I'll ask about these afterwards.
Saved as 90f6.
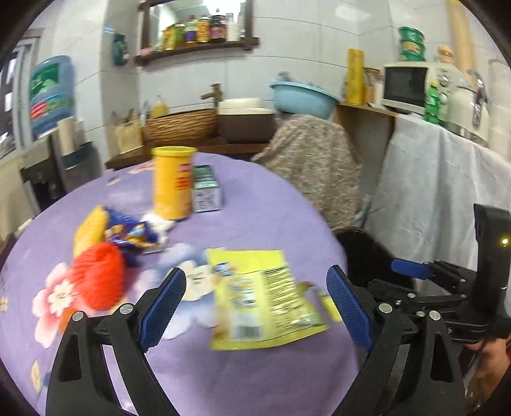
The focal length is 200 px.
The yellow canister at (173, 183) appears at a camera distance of 28 centimetres.
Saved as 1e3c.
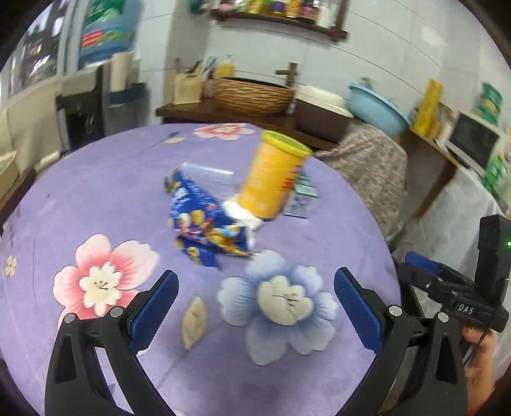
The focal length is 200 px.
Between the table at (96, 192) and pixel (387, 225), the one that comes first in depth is the table at (96, 192).
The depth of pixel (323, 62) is 81 centimetres.
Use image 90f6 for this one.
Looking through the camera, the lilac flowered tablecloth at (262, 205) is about 34 centimetres away.
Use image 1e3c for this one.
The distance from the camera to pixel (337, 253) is 27 centimetres.
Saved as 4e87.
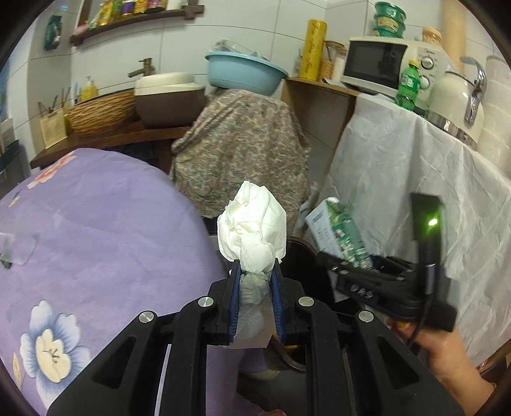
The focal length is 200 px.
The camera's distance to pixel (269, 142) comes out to 68 centimetres.
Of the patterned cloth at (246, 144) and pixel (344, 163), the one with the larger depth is the patterned cloth at (246, 144).
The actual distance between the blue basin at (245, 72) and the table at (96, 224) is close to 64 centimetres.
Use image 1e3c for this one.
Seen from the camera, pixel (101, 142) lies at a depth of 36 centimetres.
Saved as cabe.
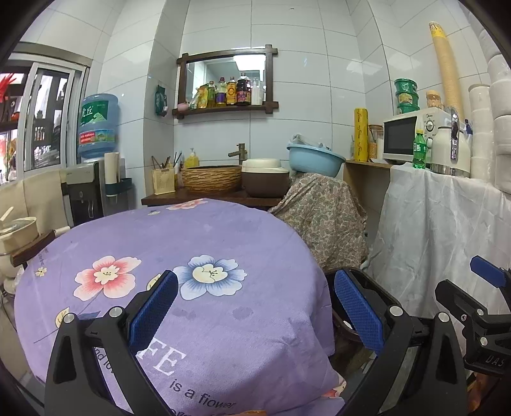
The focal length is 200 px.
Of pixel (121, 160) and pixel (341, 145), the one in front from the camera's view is pixel (121, 160).
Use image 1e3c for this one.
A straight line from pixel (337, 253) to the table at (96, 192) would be 41 centimetres long.
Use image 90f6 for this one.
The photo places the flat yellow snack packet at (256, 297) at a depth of 19 centimetres.
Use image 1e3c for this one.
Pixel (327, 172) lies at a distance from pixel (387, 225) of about 70 centimetres.
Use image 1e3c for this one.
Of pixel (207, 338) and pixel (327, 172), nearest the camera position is pixel (207, 338).
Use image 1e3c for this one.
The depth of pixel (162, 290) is 9 centimetres.
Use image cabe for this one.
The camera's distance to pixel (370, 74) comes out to 97 centimetres.
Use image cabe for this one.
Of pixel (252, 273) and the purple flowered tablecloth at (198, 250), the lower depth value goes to pixel (252, 273).
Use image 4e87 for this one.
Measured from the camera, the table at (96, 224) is 20 centimetres away.
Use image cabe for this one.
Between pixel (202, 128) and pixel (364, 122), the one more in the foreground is pixel (364, 122).
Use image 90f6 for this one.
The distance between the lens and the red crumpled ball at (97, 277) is 16 centimetres.
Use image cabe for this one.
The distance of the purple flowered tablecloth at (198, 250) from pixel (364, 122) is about 122 centimetres.
